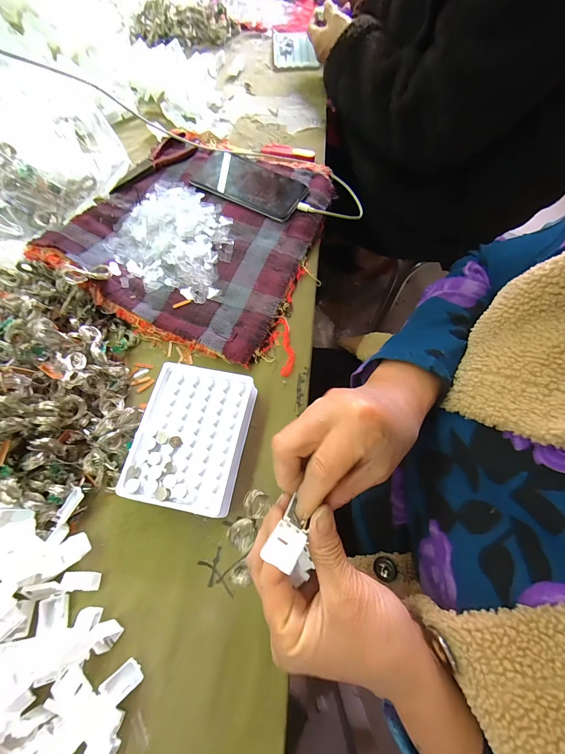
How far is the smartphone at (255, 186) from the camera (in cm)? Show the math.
Edge pixels: (200, 166), (298, 206)
Real span parallel to the image plane: about 15.1 cm
Apparent span = sqrt((298 - 200)^2 + (206 - 166)^2) = 106 px
Focal length: about 310 px
Depth = focal length * real span / apparent span = 310 * 15.1 / 106 = 44.2 cm
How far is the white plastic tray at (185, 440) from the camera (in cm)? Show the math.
Edge pixels: (204, 368), (169, 508)
Real span parallel to the image plane: about 14.0 cm
Apparent span = sqrt((204 - 169)^2 + (508 - 368)^2) = 144 px
Depth = focal length * real span / apparent span = 310 * 14.0 / 144 = 30.1 cm
